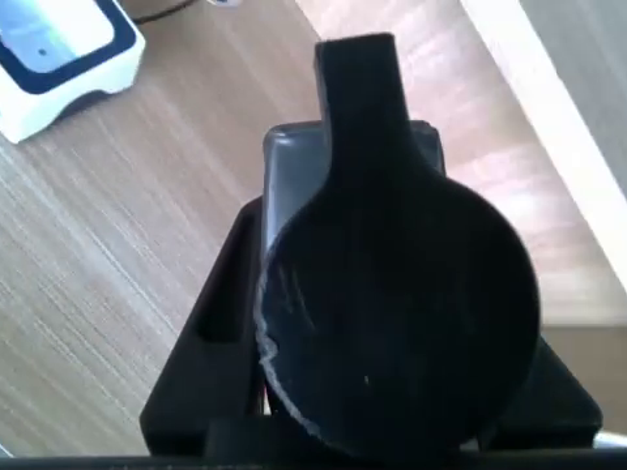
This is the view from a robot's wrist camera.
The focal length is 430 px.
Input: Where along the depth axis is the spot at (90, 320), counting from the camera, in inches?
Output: 12.3 in.
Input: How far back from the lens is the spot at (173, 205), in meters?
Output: 0.366 m.
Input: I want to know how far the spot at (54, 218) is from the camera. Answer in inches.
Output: 12.2 in.
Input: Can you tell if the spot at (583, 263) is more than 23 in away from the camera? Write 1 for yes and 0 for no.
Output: 0
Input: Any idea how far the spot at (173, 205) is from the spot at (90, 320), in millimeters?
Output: 114 mm.
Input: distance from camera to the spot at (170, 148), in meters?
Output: 0.374 m.
